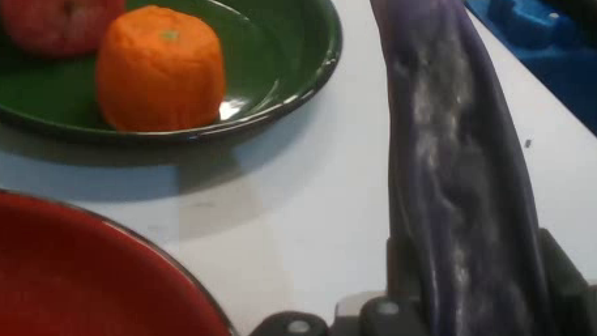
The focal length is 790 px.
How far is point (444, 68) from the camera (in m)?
0.187
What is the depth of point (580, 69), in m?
1.020
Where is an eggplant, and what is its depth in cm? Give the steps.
Position in the image: (463, 198)
Edge pixels: (391, 168), (519, 142)
Span in the image = √((519 − 391)² + (168 − 142)²) = 131 px
Physical span ≈ 3.0 cm
Depth = focal length × physical span ÷ span in the image = 790 × 3.0 ÷ 131 = 18.1 cm
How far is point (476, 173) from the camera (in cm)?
17.8
